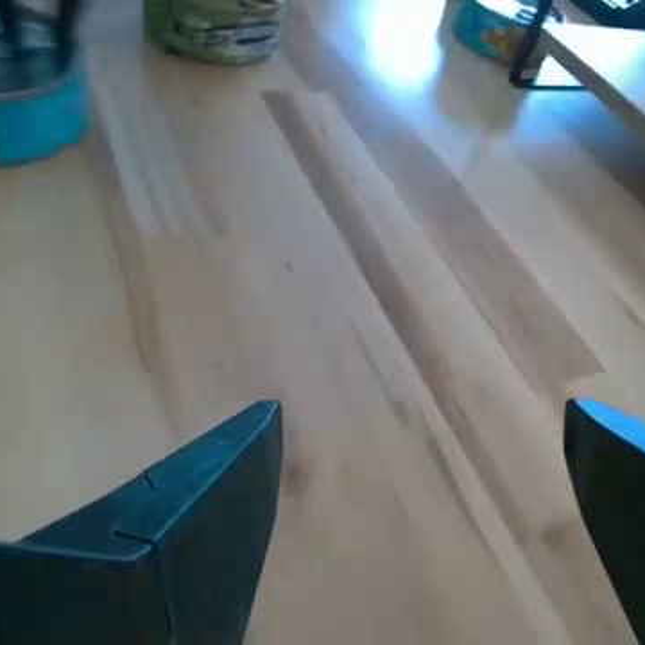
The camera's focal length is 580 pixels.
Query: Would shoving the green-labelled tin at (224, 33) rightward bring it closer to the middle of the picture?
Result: yes
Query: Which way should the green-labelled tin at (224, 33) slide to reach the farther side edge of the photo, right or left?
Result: right
